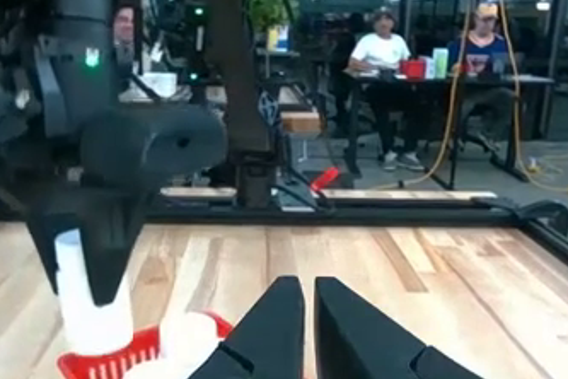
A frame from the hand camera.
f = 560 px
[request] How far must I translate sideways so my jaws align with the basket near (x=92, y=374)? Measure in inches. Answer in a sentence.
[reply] Relative to the jaws, the side-to-side position of the basket is 4.5 in to the left.
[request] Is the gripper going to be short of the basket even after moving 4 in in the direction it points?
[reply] Yes.
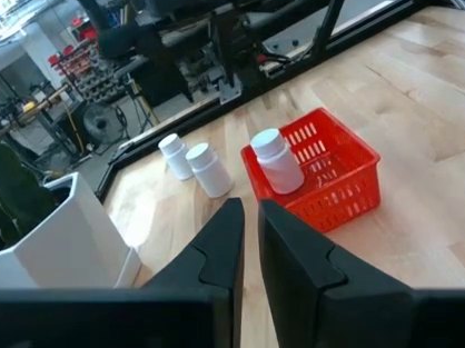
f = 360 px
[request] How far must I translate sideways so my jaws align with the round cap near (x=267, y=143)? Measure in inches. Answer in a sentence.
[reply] Relative to the jaws, the side-to-side position of the round cap near (x=267, y=143) is 1.7 in to the right.
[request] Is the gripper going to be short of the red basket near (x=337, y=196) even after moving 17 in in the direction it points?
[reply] No.
